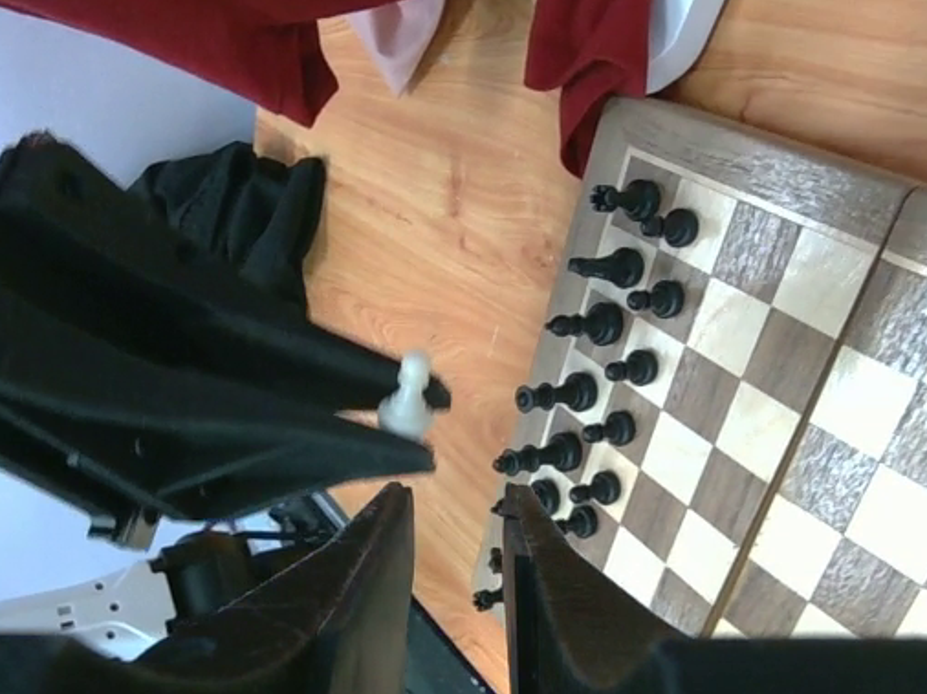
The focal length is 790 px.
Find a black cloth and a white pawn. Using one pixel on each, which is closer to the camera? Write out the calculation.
Black cloth: pixel (240, 200), depth ≈ 63.9 cm
White pawn: pixel (402, 411), depth ≈ 21.8 cm
Comparison: 21.8 < 63.9
Closer: white pawn
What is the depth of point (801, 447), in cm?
28.6
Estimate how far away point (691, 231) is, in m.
0.311
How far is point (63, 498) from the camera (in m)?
0.216
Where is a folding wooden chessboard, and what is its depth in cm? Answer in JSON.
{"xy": [904, 317], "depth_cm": 25.3}
